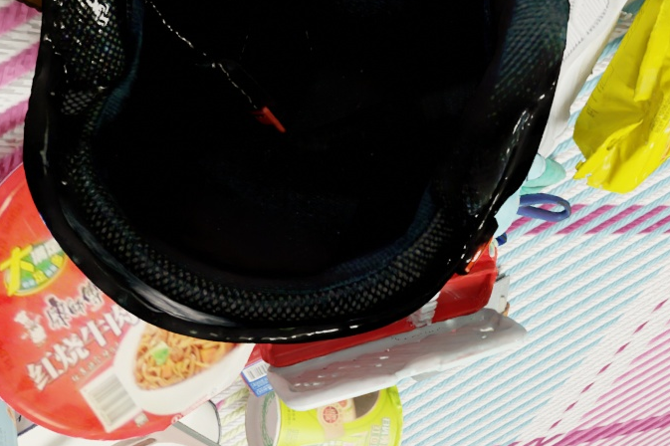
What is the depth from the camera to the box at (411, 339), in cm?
70.2
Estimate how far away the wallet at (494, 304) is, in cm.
91.9
